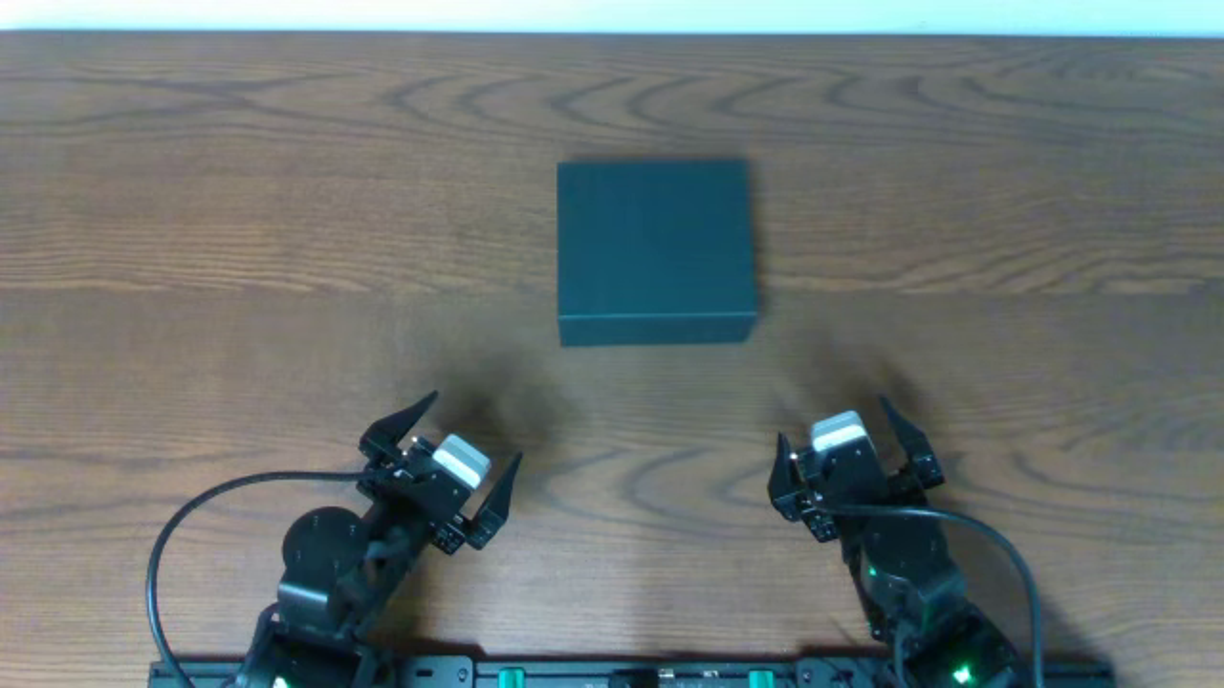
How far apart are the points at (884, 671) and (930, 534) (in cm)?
15.8
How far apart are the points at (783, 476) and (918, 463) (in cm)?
11.5
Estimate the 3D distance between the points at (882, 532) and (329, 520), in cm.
39.3
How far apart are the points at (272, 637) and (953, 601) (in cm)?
49.2
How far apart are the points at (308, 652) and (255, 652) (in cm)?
3.8
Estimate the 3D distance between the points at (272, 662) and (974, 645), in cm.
50.3
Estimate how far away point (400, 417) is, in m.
0.72
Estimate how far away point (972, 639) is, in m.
0.64
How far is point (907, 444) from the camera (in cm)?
73.0
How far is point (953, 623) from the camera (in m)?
0.66
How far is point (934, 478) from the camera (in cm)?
76.3
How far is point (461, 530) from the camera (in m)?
0.70
